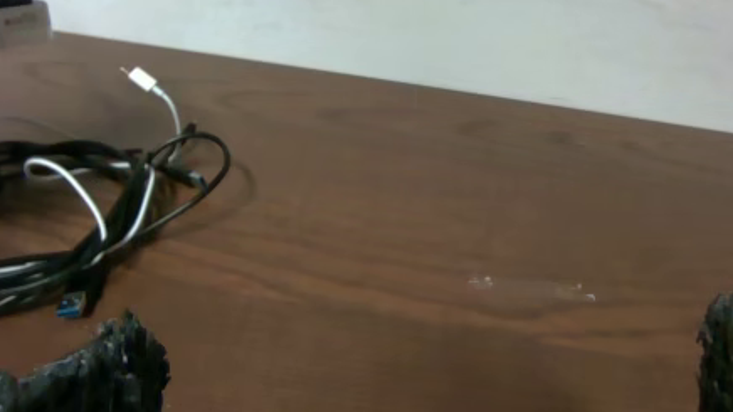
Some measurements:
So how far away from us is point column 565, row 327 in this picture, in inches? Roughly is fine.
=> 13 inches.
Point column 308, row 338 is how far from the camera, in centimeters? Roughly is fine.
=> 31 centimeters.
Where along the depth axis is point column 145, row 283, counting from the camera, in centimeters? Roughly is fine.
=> 34 centimeters.
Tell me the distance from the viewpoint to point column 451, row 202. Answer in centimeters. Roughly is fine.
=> 42 centimeters.
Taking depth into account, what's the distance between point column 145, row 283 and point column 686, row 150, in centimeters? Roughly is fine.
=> 49 centimeters.
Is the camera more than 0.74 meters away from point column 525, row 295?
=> No.
